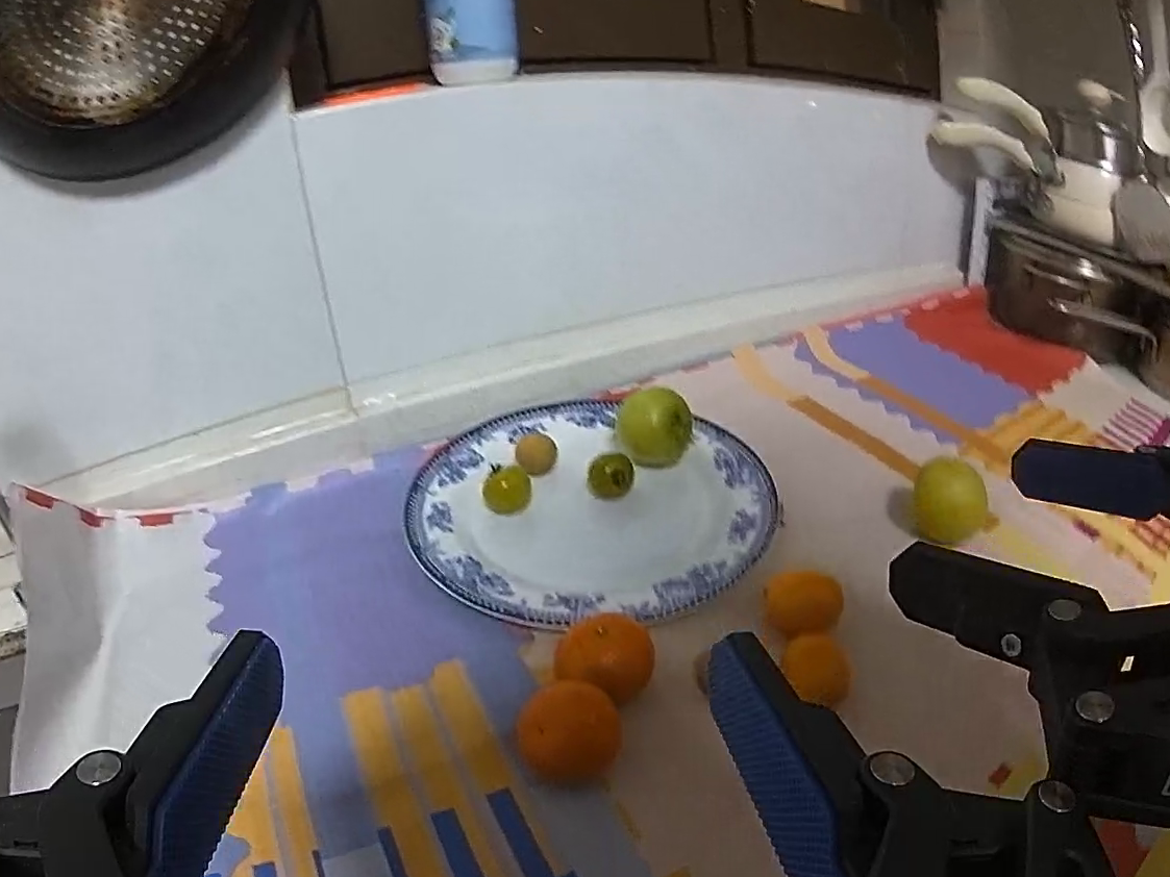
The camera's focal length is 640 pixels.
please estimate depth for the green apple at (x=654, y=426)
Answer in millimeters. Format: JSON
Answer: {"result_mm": 383}
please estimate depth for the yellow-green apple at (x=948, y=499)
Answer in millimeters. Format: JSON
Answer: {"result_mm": 287}
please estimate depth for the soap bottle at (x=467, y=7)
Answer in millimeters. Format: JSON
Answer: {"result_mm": 333}
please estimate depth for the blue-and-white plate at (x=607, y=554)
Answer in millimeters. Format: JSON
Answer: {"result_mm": 340}
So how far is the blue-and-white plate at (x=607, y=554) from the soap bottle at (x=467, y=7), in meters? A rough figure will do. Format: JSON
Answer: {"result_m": 0.35}
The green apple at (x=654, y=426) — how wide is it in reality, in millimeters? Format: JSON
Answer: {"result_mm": 50}
